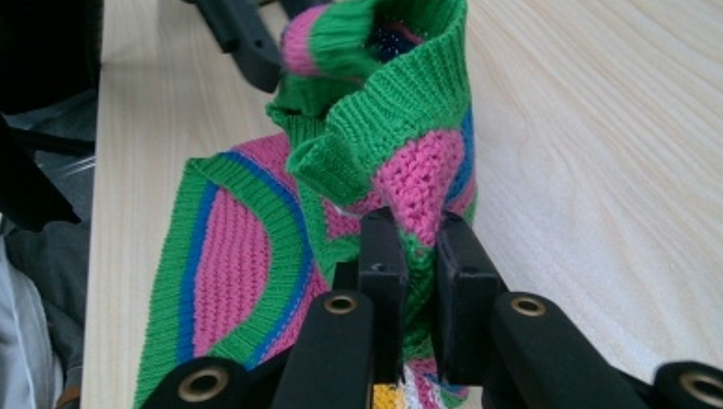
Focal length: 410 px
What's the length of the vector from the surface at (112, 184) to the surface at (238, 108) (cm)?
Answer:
Roughly 9.4 cm in a straight line.
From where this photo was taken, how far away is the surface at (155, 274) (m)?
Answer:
I'd say 0.216 m.
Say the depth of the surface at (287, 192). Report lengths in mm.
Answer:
I'd estimate 217 mm.
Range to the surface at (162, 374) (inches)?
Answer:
It's roughly 6.9 in from the lens.
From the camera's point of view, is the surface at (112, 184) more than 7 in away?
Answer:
Yep
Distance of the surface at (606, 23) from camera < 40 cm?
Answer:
Yep
